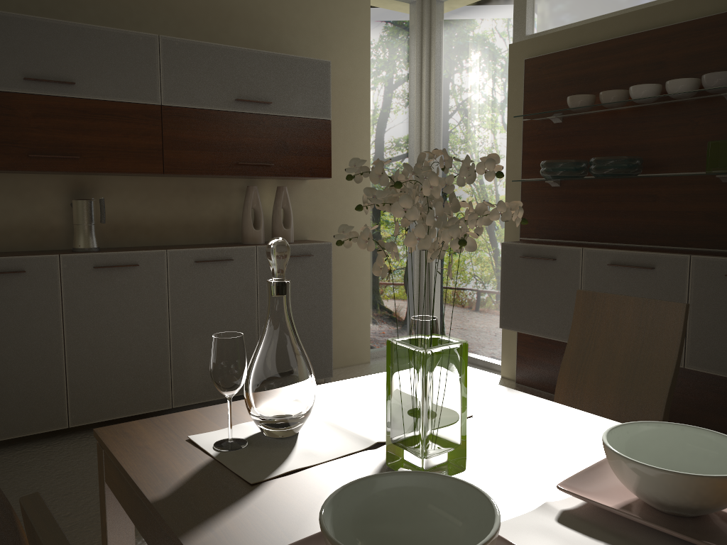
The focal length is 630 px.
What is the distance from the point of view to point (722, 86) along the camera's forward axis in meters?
3.00

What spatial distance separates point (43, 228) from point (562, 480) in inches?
133

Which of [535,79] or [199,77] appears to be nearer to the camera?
[199,77]

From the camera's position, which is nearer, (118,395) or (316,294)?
(118,395)

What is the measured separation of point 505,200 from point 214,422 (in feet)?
11.4

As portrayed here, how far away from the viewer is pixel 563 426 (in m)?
1.43

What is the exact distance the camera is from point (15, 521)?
40.3 inches

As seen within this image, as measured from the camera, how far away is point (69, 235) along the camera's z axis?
372 centimetres

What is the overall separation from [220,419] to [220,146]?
268 centimetres

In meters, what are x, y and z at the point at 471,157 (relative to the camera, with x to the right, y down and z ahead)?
(0.85, -0.90, 4.95)

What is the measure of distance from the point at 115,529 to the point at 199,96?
2884mm

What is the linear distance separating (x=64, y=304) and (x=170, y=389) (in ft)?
2.61

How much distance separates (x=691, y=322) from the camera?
3104mm

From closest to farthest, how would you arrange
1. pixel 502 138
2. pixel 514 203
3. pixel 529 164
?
pixel 514 203
pixel 529 164
pixel 502 138

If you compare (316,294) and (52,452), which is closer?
(52,452)

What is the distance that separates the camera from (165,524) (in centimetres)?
100

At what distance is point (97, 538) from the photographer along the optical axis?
2.44 m

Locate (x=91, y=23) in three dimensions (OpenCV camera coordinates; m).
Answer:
(-1.59, -1.46, 3.69)

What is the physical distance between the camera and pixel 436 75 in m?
5.21

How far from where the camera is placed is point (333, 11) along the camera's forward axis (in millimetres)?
4611

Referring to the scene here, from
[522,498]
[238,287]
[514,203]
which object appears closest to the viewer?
[522,498]

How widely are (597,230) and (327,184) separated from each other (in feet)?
6.38

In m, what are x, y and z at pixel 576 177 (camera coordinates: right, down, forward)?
(1.27, -0.57, 3.77)
